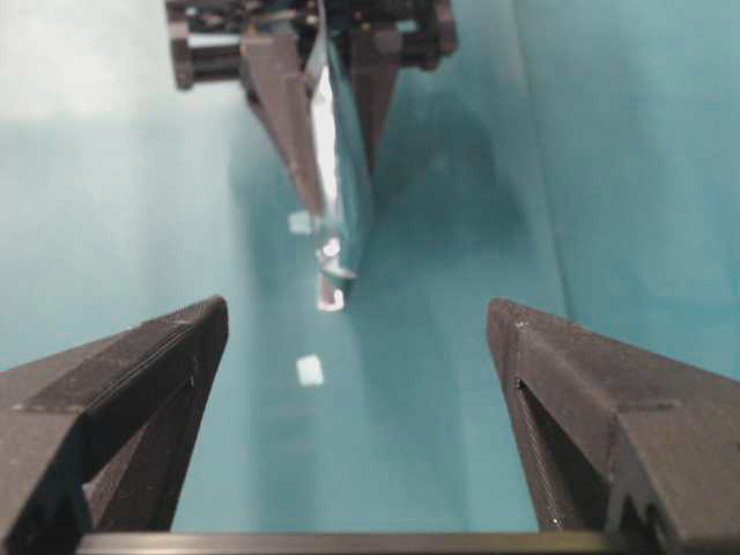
### How much greater is the camera distance to pixel (200, 89) than to pixel (628, 417)?
14.3 inches.

### I need to know: is pixel (406, 464) over 9 inches from the camera? True or false?
True.

### Estimate how far from the lens pixel (678, 286) is.
17.1 inches.

### I'd like the distance from the camera to pixel (152, 312).
16.4 inches.

### the depth at pixel (324, 317)?
16.5 inches.

